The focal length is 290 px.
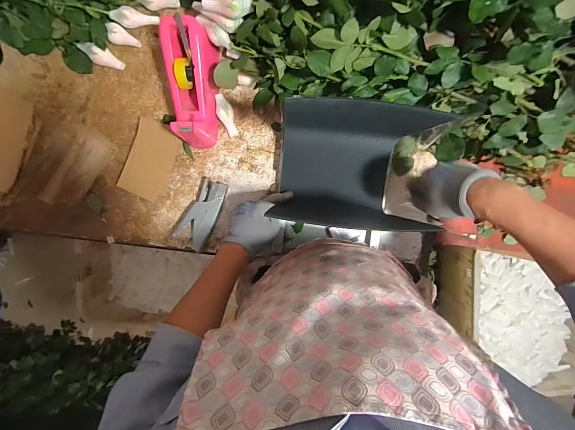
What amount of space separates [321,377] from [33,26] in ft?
2.46

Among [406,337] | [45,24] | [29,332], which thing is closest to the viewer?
[406,337]

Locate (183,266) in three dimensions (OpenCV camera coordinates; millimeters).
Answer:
(-439, 218, 1211)

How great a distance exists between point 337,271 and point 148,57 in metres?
0.55

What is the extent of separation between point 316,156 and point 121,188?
400 mm

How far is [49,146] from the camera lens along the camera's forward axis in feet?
1.45

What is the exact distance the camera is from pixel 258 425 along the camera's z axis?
18.5 cm

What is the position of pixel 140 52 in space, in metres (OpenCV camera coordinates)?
(-0.289, -0.321, 0.564)

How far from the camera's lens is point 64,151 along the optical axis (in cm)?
47.5

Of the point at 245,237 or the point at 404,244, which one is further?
the point at 404,244

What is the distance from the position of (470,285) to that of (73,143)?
1355mm

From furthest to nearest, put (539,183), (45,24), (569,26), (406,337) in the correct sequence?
1. (539,183)
2. (45,24)
3. (569,26)
4. (406,337)

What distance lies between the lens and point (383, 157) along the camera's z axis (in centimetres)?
56.0

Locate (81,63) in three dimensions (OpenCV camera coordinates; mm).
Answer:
(-397, -293, 550)

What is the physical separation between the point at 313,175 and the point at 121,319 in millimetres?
1072

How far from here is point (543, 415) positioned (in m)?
0.20

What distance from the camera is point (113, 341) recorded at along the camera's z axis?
4.467 feet

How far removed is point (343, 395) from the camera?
18.8cm

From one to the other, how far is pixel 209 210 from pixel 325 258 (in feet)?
0.93

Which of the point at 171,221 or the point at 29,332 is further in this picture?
the point at 29,332

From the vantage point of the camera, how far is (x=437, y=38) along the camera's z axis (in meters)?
0.44

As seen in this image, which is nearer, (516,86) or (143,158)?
(516,86)

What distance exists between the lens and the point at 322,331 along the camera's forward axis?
26.0cm
